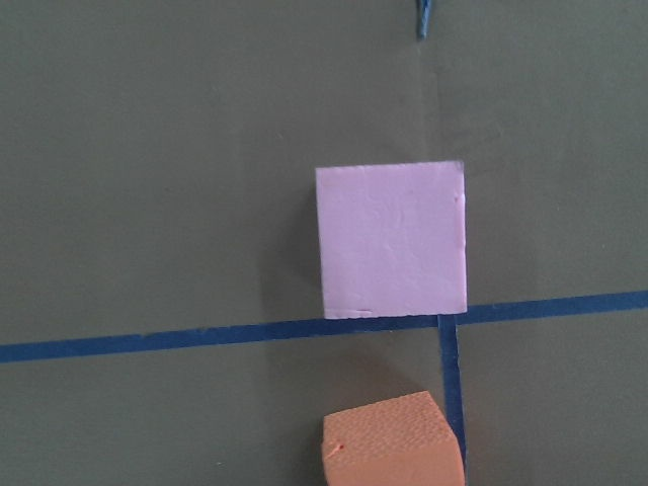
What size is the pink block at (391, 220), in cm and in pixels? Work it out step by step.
Physical size ~ 6.4 cm
Edge pixels: (389, 164), (396, 315)
Size in the image = sqrt((396 - 389)**2 + (315 - 164)**2) = 151 px
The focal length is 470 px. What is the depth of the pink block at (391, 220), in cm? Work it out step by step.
Depth = focal length * physical size / size in the image = 470 * 6.4 / 151 = 19.9 cm
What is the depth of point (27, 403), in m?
0.265
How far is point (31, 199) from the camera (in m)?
0.257
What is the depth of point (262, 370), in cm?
26.2
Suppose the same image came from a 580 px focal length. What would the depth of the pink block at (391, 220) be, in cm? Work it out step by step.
Depth = focal length * physical size / size in the image = 580 * 6.4 / 151 = 24.6 cm
